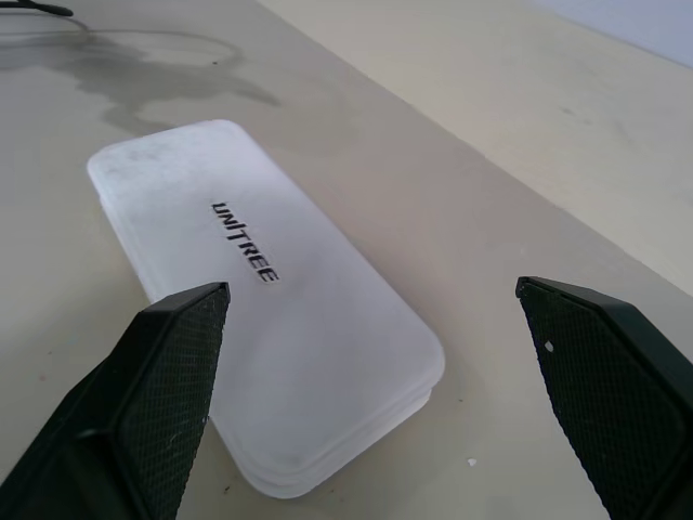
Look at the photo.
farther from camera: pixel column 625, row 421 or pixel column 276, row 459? pixel column 276, row 459
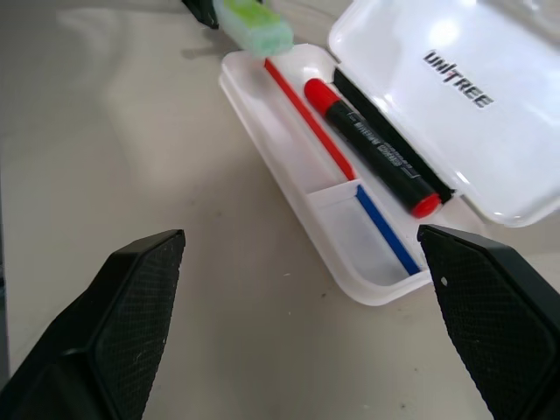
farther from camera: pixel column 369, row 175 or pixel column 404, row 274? pixel column 369, row 175
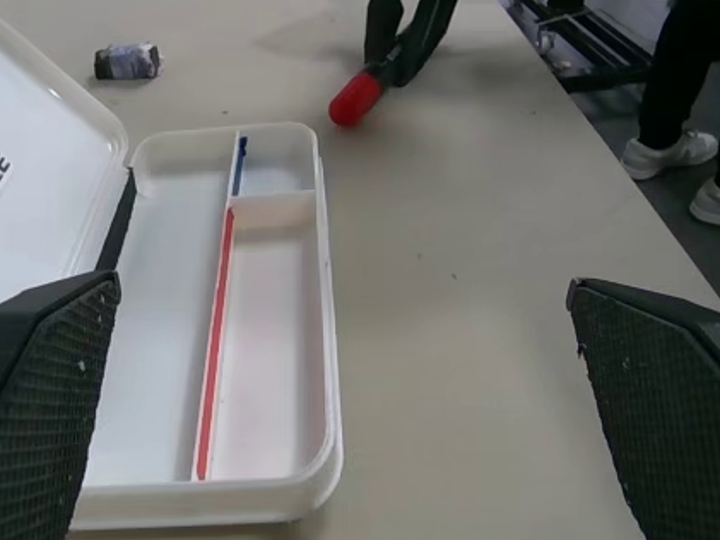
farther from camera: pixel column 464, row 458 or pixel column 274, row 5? pixel column 274, row 5
